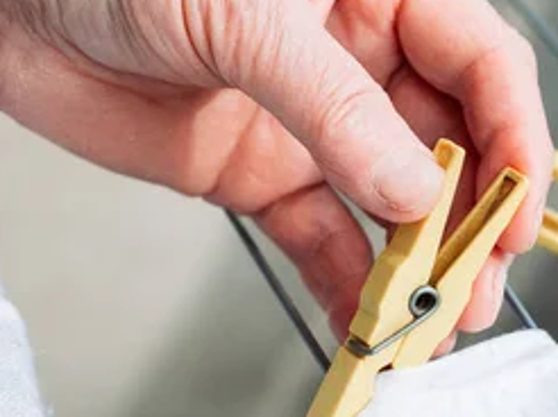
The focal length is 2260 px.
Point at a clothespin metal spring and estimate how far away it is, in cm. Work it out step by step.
Pixel: (418, 316)
Endpoints: (354, 354), (438, 293)
Size in the image = √((438 - 354)² + (354 - 293)²) = 104 px
Real size ≈ 2.1 cm
Depth = focal length · real size / size in the image = 2260 · 2.1 / 104 = 45.6 cm
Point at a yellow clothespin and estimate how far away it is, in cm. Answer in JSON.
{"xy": [411, 300], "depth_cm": 45.0}
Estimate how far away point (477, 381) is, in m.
0.437
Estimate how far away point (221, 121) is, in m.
0.577
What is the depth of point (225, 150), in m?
0.579
